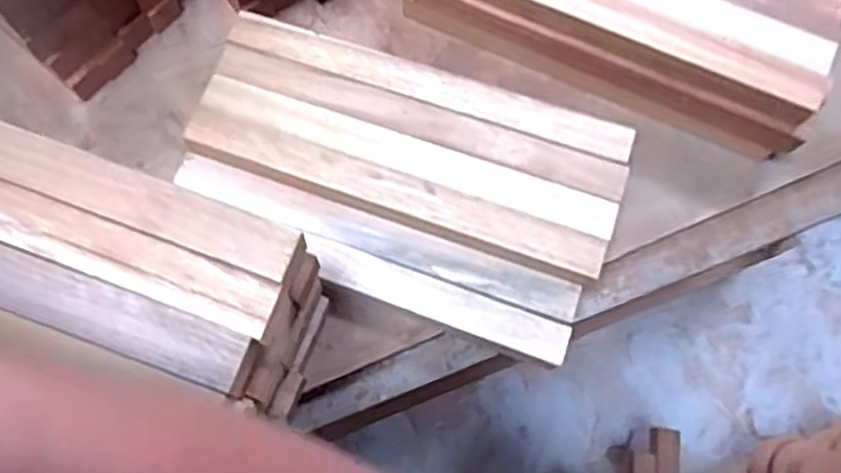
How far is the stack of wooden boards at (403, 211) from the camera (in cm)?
57.7
